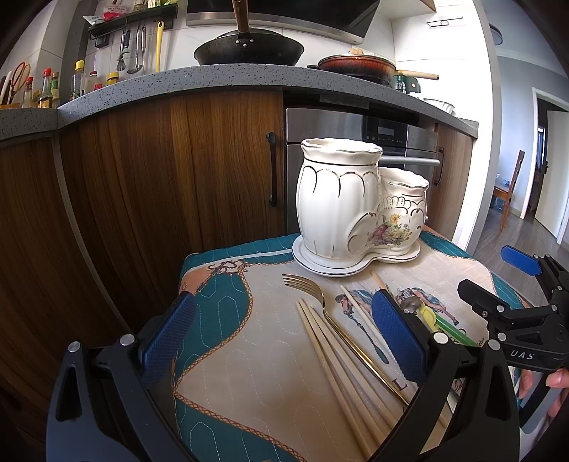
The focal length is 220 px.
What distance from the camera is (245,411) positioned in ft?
0.390

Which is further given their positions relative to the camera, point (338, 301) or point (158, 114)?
point (158, 114)

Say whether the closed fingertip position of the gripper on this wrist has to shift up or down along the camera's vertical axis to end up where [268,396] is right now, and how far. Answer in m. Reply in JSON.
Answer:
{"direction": "down", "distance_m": 0.089}

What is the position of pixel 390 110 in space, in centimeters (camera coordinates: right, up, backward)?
(36.2, 40.8, -58.0)

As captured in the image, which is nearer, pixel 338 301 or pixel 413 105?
pixel 338 301

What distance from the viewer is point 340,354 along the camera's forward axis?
165mm

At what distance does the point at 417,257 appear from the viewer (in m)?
0.281

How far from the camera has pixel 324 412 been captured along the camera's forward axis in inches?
4.65

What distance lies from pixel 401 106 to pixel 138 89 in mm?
598

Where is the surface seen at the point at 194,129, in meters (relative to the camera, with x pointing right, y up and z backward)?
(-0.156, 0.187, -0.339)

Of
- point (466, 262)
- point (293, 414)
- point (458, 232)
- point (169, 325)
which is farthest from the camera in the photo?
point (458, 232)

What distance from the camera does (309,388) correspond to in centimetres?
13.8

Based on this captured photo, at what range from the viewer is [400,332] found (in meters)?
0.075

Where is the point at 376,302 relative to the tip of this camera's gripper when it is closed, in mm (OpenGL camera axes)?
(51, -2, 25)

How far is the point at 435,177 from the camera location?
668 mm

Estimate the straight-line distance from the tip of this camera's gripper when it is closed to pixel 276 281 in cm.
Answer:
12.3

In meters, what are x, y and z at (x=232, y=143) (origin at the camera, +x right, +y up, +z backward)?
(-0.091, 0.168, -0.380)

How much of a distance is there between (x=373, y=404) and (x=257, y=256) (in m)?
0.223

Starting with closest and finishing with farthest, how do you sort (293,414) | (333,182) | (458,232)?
(293,414) → (333,182) → (458,232)

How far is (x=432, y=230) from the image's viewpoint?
35.8 cm

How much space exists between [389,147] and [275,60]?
42.5 cm

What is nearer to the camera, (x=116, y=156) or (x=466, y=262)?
(x=466, y=262)

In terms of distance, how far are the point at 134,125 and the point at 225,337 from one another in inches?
14.60

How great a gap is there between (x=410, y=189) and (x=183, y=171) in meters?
0.366

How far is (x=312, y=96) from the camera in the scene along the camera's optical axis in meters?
0.482

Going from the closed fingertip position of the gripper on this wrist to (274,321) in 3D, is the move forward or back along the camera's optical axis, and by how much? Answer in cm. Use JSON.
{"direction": "forward", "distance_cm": 7.2}

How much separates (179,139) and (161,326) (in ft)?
1.183
